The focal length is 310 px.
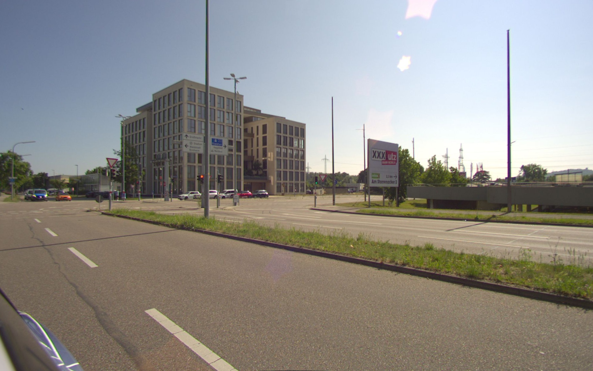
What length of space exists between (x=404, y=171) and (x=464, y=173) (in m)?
34.2

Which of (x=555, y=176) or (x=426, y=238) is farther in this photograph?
(x=555, y=176)

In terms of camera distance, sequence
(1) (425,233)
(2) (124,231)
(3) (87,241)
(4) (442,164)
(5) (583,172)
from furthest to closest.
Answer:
1. (5) (583,172)
2. (4) (442,164)
3. (2) (124,231)
4. (1) (425,233)
5. (3) (87,241)

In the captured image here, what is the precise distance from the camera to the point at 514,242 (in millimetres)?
8759

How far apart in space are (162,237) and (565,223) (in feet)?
55.5

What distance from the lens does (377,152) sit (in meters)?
28.6

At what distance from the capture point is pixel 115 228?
12759mm

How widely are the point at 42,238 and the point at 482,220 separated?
63.1 feet

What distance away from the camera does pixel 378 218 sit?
19.4 meters

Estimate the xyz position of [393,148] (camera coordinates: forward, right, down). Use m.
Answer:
(30.40, 10.00, -3.45)

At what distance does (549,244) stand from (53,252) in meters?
13.0

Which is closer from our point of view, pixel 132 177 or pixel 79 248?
pixel 79 248

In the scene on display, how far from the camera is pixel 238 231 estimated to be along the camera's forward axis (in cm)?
986

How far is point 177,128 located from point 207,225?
221 feet

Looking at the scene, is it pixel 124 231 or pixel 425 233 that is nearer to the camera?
pixel 425 233

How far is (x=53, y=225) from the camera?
14.3 meters

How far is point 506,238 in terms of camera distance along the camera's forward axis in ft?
31.6

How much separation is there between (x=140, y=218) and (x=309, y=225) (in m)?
8.74

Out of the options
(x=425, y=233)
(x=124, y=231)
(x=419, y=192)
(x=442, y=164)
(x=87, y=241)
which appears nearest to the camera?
(x=87, y=241)

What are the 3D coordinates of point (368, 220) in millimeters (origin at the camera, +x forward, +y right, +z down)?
(17548, 4352, 2006)

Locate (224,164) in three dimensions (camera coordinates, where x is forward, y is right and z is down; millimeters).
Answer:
(78718, -17257, -4875)

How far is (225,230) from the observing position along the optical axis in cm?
1008

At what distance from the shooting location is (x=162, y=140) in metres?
78.1
